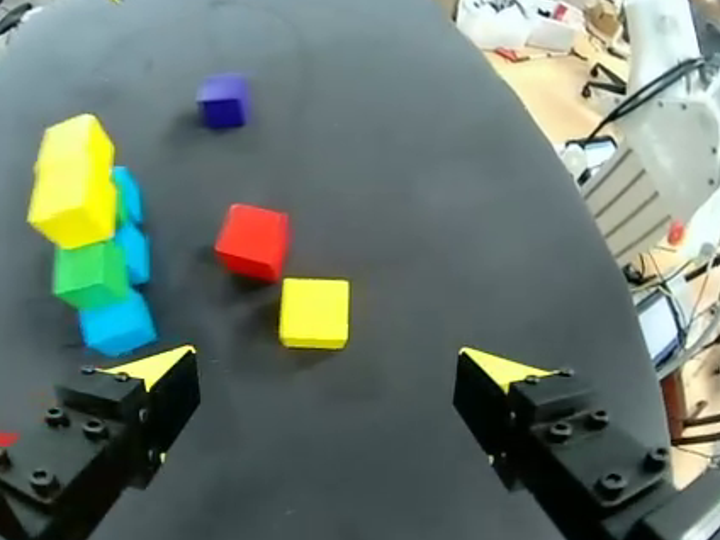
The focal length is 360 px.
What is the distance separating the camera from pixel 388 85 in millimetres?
276

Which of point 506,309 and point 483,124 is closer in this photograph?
point 506,309

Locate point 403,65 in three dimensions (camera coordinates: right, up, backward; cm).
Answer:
(4.4, 18.6, -28.9)

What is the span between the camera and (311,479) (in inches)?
6.53

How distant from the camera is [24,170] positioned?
211 mm

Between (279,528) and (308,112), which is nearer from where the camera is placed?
(279,528)

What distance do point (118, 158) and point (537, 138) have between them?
0.35 m

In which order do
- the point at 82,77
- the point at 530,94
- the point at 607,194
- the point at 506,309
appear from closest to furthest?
the point at 506,309 < the point at 82,77 < the point at 607,194 < the point at 530,94

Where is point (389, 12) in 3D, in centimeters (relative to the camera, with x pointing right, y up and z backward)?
(4.1, 28.7, -32.7)

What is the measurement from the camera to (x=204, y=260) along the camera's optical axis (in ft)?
0.67

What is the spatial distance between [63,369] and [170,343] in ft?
0.28

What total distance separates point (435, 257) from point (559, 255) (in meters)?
0.10

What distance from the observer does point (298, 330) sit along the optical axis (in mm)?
166

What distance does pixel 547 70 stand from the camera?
155.3 cm

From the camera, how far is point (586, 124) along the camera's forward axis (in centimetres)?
141.1

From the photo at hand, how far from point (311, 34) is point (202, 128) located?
0.516 ft

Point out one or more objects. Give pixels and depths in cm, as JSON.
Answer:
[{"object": "loose yellow cube", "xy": [313, 311], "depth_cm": 17.0}]

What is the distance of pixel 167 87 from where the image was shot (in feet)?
0.84
